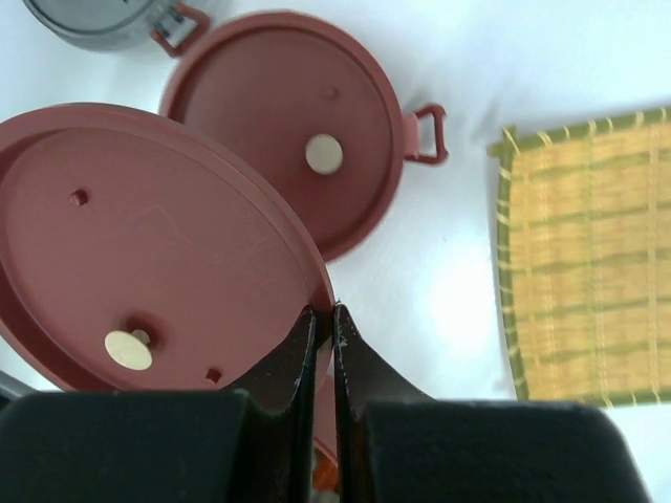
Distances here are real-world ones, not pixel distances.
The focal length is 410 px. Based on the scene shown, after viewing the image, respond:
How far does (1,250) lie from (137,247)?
0.062 metres

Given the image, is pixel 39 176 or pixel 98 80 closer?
pixel 39 176

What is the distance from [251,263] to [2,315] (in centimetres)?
11.3

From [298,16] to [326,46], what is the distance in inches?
0.83

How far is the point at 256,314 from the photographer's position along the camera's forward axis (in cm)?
15.4

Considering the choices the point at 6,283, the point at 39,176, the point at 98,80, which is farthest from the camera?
the point at 98,80

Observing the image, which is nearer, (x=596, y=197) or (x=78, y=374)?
(x=78, y=374)

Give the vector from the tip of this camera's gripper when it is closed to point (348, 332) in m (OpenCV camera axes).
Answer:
(0.007, 0.002, -0.032)

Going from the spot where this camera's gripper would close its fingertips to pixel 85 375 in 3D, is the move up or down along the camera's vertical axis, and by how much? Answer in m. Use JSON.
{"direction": "down", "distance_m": 0.035}

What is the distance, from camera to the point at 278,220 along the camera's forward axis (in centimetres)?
12.4

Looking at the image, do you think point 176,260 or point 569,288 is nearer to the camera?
point 176,260

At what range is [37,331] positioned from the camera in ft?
0.579

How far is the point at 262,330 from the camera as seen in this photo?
0.158m

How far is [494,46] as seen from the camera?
0.894ft

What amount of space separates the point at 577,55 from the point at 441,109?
96 millimetres

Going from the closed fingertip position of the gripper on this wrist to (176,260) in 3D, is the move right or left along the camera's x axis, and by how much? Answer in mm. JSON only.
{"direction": "left", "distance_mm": 54}

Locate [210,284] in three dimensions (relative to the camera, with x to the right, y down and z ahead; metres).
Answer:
(-0.046, 0.011, 0.151)

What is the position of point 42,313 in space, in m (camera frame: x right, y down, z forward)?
(-0.126, 0.025, 0.175)

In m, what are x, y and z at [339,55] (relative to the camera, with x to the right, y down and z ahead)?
(0.002, -0.110, 0.225)

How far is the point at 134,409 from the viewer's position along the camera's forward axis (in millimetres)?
33

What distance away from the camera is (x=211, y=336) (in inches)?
6.47

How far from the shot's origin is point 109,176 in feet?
0.442

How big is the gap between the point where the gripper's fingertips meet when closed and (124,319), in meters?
0.086

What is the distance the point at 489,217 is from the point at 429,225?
0.043 meters

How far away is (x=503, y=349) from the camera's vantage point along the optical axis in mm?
320

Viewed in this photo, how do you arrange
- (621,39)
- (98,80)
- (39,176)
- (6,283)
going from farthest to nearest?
(98,80)
(621,39)
(6,283)
(39,176)

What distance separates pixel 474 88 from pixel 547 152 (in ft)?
0.215
